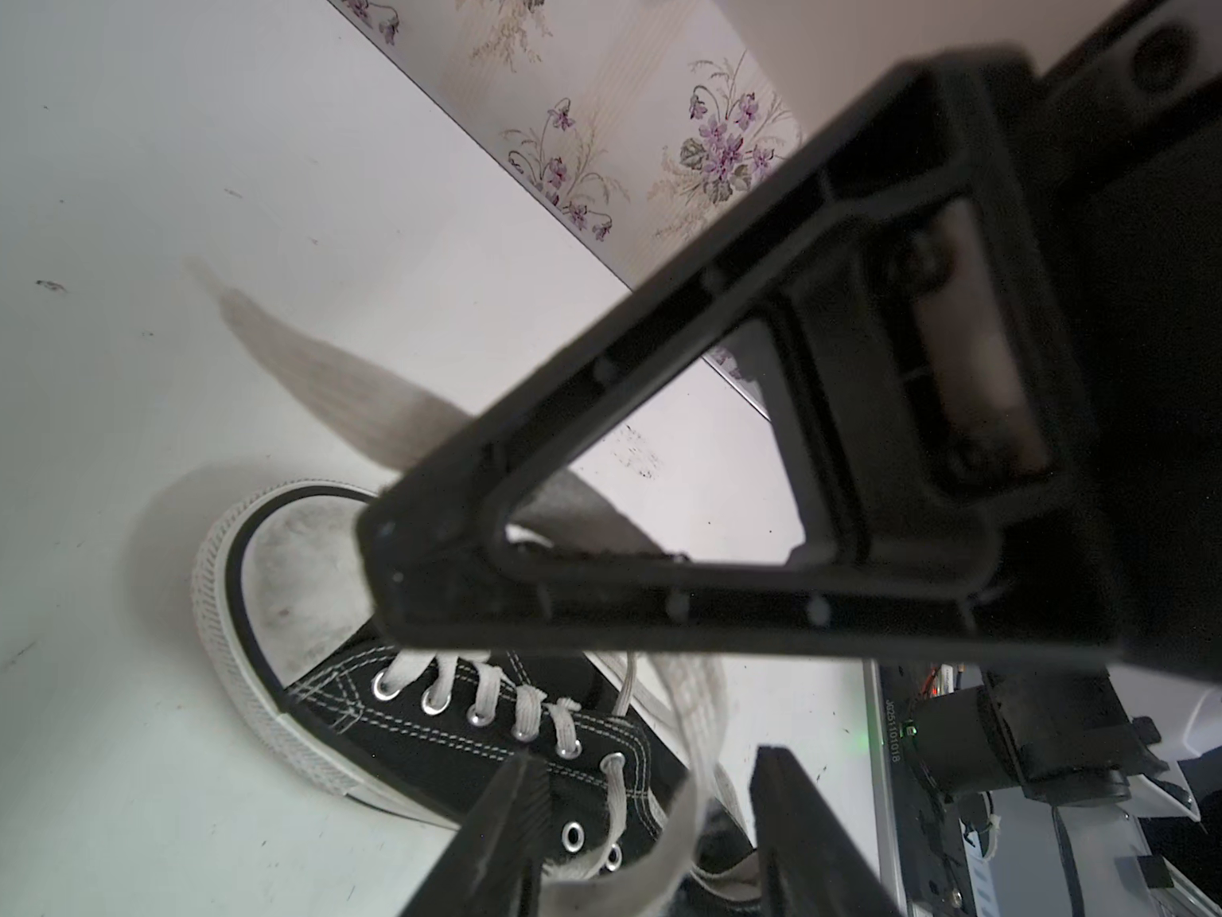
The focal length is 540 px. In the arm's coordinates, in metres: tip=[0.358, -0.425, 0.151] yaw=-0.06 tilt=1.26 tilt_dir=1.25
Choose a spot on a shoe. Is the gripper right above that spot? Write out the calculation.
Shoe: at (396, 727)
Going straight down, the gripper lands at: (394, 858)
Offset right in the picture ~ -0.020 m
Offset up in the picture ~ 0.028 m
Picture right, in the arm's axes = (cos(yaw), sin(yaw)) = (cos(-0.06), sin(-0.06)) = (0.998, -0.060)
Picture up, in the arm's axes = (-sin(yaw), cos(yaw)) = (0.060, 0.998)
Move = offset right * picture right + offset up * picture up = -0.020 * (0.998, -0.060) + 0.028 * (0.060, 0.998) = (-0.018, 0.029) m
Goal = tip + move = (0.358, -0.425) + (-0.018, 0.029) = (0.340, -0.396) m
Distance to move = sqrt((-0.018)**2 + 0.029**2) = 0.034 m
Lined up (within 0.02 m)? 0.034 >= 0.02, so no
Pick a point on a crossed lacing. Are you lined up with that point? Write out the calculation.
Crossed lacing: at (603, 853)
Going straight down, the gripper lands at: (394, 858)
Offset right in the picture ~ 0.061 m
Offset up in the picture ~ 0.003 m
Picture right, in the arm's axes = (cos(yaw), sin(yaw)) = (cos(-0.06), sin(-0.06)) = (0.998, -0.060)
Picture up, in the arm's axes = (-sin(yaw), cos(yaw)) = (0.060, 0.998)
Move = offset right * picture right + offset up * picture up = 0.061 * (0.998, -0.060) + 0.003 * (0.060, 0.998) = (0.061, -0.001) m
Goal = tip + move = (0.358, -0.425) + (0.061, -0.001) = (0.419, -0.426) m
Distance to move = sqrt(0.061**2 + (-0.001)**2) = 0.061 m
Lined up (within 0.02 m)? 0.061 >= 0.02, so no
